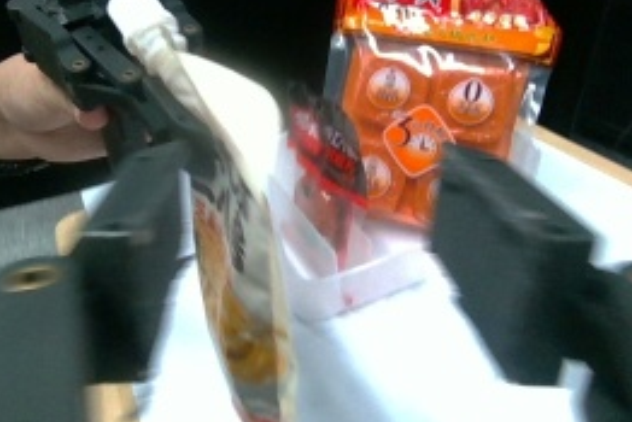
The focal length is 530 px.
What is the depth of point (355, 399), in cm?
34.3
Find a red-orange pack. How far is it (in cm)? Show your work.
Position in the image: (445, 47)
Edge pixels: (329, 68), (541, 100)
Apparent span = sqrt((541 - 329)^2 + (100 - 68)^2) = 214 px
Actual span: about 17.9 cm
Depth = focal length * actual span / apparent span = 530 * 17.9 / 214 = 44.3 cm
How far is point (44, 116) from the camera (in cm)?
27.3
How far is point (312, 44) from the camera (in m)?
1.349
